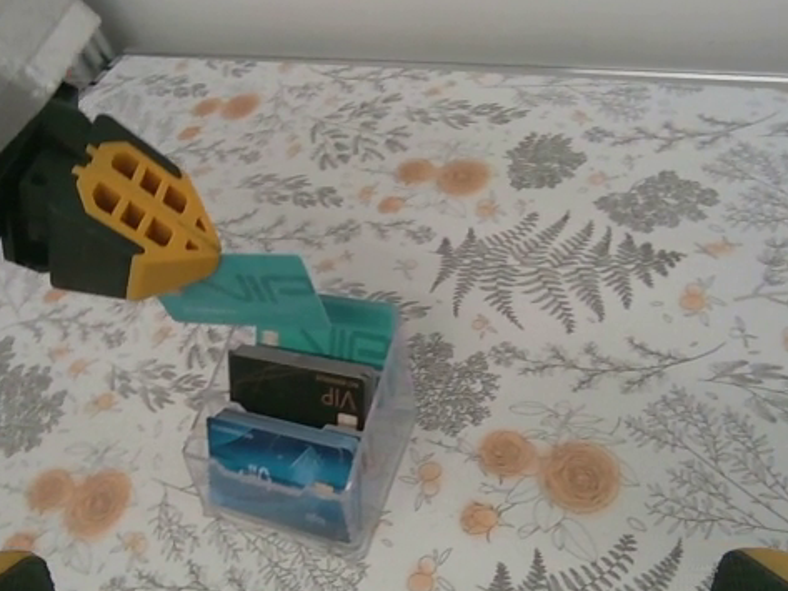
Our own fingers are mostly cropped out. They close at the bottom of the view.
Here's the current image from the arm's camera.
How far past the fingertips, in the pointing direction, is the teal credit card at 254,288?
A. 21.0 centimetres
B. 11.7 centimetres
A.
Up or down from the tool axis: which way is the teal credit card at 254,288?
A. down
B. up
A.
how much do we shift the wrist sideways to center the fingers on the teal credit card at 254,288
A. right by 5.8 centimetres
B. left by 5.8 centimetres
B.
